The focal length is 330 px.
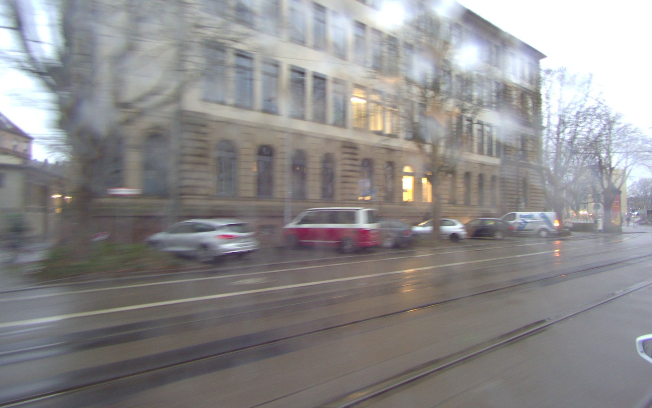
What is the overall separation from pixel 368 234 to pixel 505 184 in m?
25.4

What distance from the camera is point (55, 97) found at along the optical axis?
8.54 metres

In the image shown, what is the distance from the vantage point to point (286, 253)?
1310 centimetres

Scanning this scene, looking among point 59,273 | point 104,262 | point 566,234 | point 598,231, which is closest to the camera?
point 59,273

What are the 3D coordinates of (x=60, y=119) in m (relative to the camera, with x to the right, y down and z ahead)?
(-7.06, -2.20, 8.80)

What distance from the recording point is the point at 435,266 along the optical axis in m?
9.56

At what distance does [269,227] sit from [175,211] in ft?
16.8

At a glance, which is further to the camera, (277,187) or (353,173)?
(353,173)

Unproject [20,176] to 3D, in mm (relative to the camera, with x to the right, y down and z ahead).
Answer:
(-22954, -2152, 24944)

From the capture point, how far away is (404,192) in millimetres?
26384

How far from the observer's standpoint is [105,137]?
32.9ft

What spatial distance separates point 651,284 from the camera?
712 cm

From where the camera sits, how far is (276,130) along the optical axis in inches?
773

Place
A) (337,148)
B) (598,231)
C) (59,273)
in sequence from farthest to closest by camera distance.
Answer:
(598,231)
(337,148)
(59,273)

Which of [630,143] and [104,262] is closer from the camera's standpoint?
[104,262]

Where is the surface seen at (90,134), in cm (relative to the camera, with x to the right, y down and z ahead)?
(-683, -198, 960)

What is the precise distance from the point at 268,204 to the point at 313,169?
386 cm

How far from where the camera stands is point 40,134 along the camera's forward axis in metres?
9.60

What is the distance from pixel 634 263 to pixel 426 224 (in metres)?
10.8

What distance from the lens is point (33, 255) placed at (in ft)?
38.0

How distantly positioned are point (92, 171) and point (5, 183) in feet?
74.0

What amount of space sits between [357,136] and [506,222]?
11.5 meters
